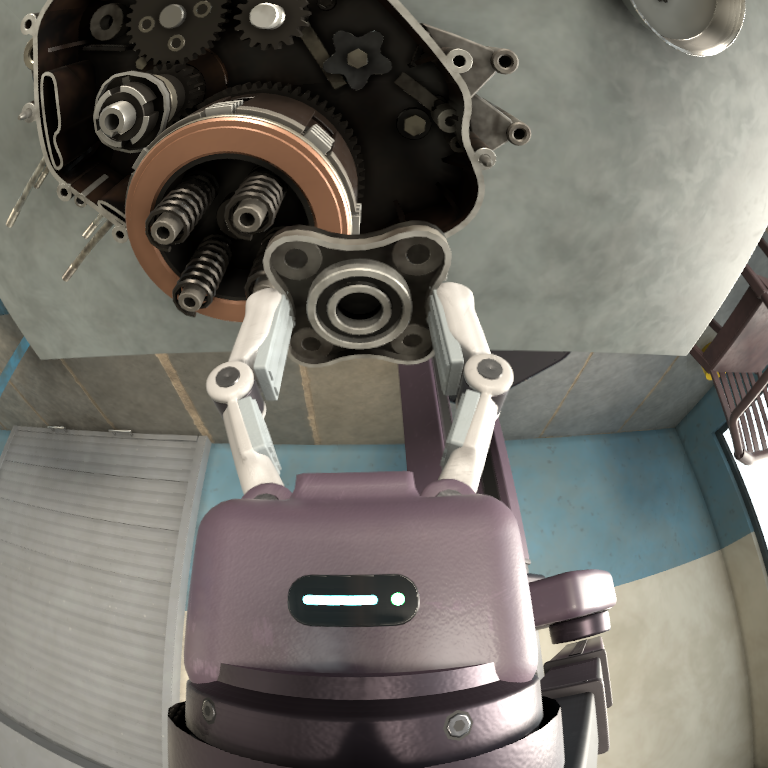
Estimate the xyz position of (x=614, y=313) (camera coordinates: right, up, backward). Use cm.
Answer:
(31.7, 9.7, -46.1)

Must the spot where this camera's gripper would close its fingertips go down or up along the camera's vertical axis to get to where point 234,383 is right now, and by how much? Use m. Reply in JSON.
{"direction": "down", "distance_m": 0.020}

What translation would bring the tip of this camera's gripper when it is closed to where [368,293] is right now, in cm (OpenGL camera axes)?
(0.3, 0.7, 0.4)

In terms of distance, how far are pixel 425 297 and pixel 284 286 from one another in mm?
45

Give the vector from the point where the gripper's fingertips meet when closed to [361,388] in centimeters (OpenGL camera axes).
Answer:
(-9.7, -4.1, -168.4)

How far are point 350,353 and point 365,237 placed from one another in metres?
0.046

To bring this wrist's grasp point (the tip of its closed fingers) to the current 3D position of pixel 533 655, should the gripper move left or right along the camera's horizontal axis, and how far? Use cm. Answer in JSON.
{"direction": "right", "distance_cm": 3.0}

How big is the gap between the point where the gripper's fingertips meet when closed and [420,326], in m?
0.024

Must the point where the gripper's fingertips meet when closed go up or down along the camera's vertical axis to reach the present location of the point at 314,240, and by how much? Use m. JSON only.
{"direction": "up", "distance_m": 0.020}

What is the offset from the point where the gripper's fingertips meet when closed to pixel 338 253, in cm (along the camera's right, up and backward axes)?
(-0.6, 1.8, 1.0)

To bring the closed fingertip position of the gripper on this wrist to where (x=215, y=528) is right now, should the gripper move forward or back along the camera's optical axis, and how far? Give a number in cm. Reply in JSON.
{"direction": "back", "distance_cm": 6.2}

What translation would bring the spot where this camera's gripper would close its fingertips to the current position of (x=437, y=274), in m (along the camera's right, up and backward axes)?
(0.024, 0.013, 0.004)

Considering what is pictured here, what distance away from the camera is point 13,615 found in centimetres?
121.5

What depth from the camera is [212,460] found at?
6.818ft

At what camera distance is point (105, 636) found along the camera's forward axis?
1.316 meters

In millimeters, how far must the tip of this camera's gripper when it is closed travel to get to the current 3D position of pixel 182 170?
103

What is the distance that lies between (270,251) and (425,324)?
5.8 cm

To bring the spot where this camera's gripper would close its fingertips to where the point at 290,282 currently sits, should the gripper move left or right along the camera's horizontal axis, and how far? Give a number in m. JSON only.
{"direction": "left", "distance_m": 0.021}

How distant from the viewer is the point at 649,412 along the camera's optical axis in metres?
2.139

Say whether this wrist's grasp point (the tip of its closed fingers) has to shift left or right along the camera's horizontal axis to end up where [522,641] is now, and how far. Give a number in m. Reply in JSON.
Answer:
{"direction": "right", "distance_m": 0.028}
